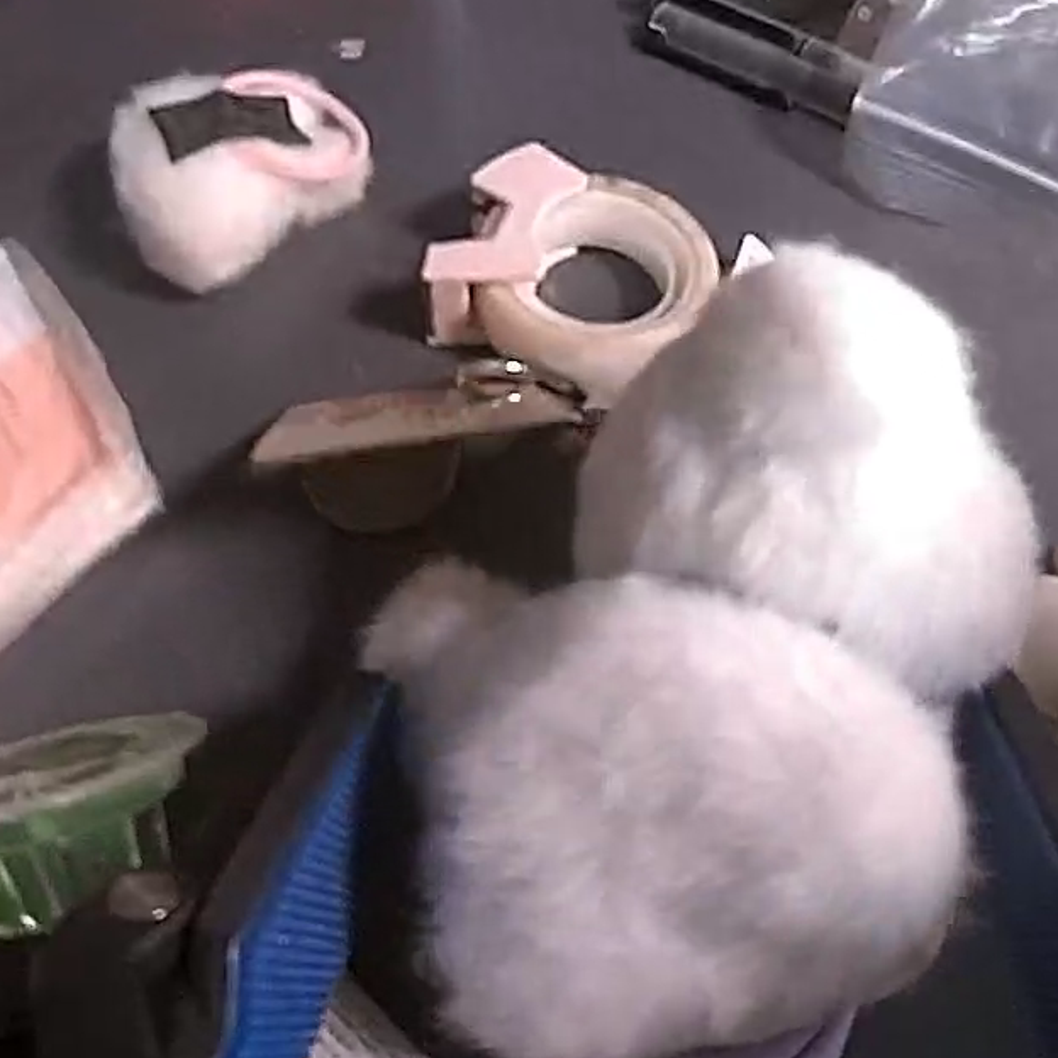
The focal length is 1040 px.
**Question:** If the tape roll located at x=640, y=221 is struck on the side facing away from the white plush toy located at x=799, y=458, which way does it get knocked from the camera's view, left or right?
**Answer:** right

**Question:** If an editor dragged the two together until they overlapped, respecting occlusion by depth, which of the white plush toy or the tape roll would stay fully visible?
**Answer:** the white plush toy

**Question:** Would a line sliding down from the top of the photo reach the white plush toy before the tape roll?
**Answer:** no

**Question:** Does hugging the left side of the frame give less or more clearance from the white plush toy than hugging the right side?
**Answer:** more

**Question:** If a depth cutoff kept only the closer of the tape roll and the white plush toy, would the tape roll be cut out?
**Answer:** yes

